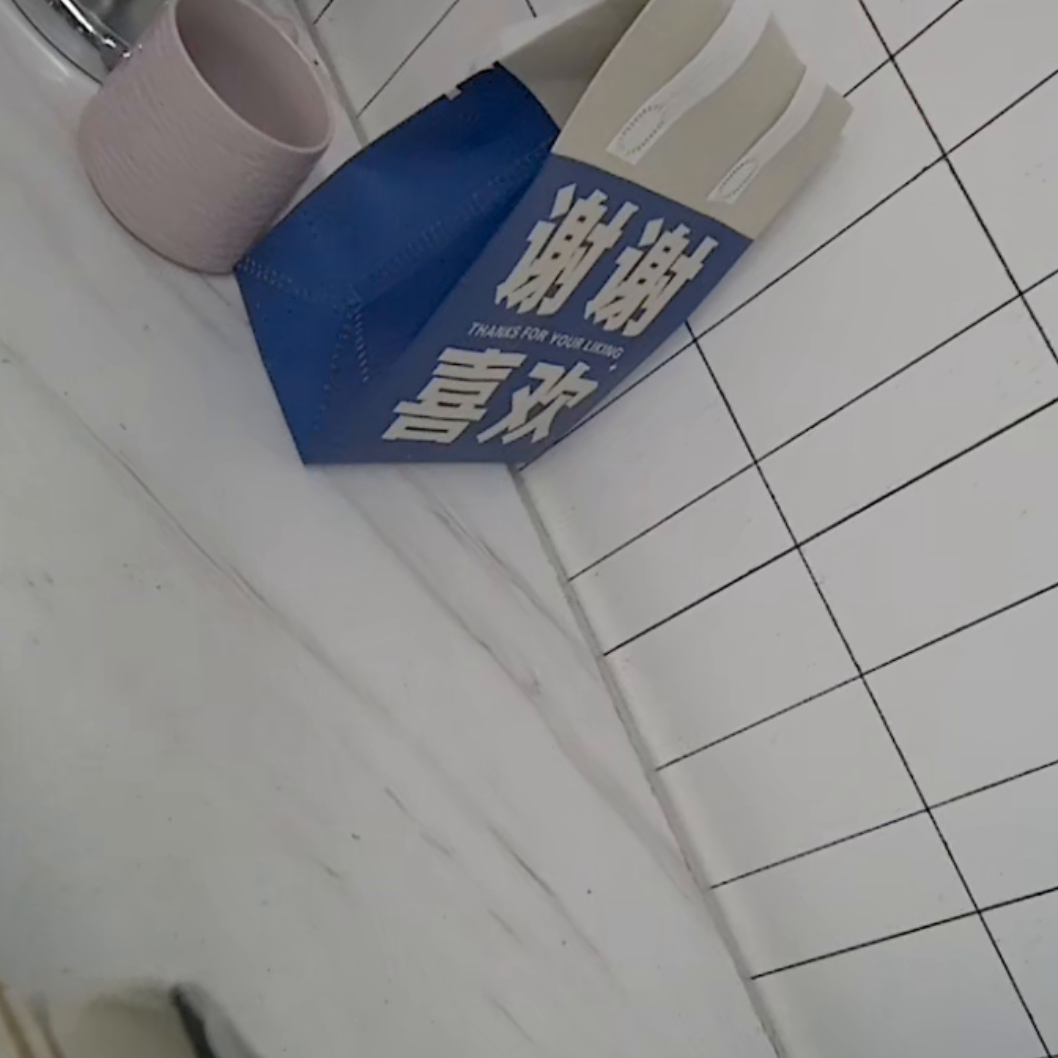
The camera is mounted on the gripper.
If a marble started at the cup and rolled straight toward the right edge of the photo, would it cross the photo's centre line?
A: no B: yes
B: yes

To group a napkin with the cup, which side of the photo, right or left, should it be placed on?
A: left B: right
A: left

